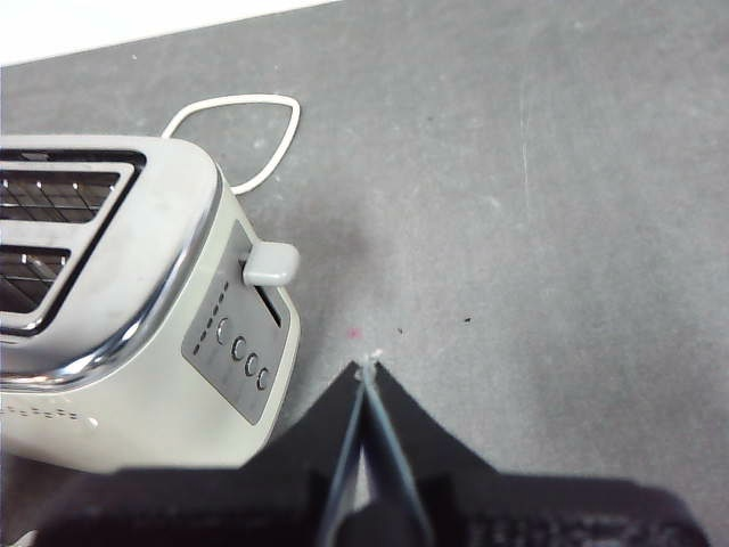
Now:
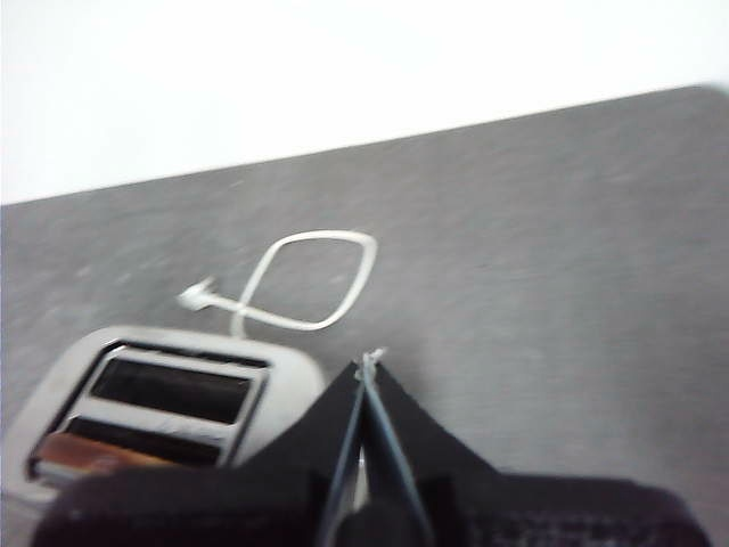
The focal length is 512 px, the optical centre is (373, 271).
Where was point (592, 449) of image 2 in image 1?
[566, 290]
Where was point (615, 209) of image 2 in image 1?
[576, 53]
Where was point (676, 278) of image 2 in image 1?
[647, 114]
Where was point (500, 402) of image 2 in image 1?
[456, 253]
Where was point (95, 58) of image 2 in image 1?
out of view
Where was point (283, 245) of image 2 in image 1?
[191, 113]
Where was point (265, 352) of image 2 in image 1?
[138, 142]
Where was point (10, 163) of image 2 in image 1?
out of view
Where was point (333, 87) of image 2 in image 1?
out of view
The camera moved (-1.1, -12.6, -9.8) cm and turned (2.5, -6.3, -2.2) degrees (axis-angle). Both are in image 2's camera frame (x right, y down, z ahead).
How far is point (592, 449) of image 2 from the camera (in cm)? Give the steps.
Match in image 1: (566, 290)
Lens distortion: small
Without the rotation = (566, 290) rotated by (-2.5, 6.3, 2.2) degrees = (633, 323)
Shift in y = 323 - 449 = -126 px
Pixels from centre = 323 - 271 = 52 px
Depth = (focal length · move down - pixels from centre · move ahead) / shift = (512 · (-12.6) - 52 · (-9.8)) / (-126) = (-6451.2 - (-509.6)) / (-126) = -5941.6 / (-126) = 47.2 cm
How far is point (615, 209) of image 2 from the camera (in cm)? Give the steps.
Match in image 1: (576, 53)
Lens distortion: small
Without the rotation = (576, 53) rotated by (-2.5, 6.3, 2.2) degrees = (648, 78)
Shift in y = 78 - 209 = -131 px
Pixels from centre = 78 - 271 = -193 px
Depth = (focal length · move down - pixels from centre · move ahead) / shift = (512 · (-12.6) - (-193) · (-9.8)) / (-131) = (-6451.2 - 1891.4) / (-131) = -8342.6 / (-131) = 63.7 cm
